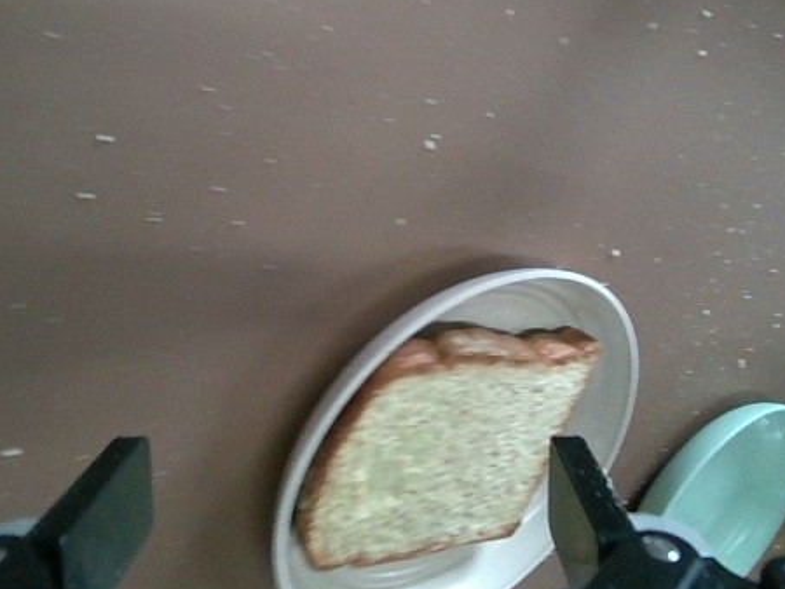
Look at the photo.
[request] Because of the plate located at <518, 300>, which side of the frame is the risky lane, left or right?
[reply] Right
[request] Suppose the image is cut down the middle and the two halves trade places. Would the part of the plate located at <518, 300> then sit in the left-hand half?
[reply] Yes
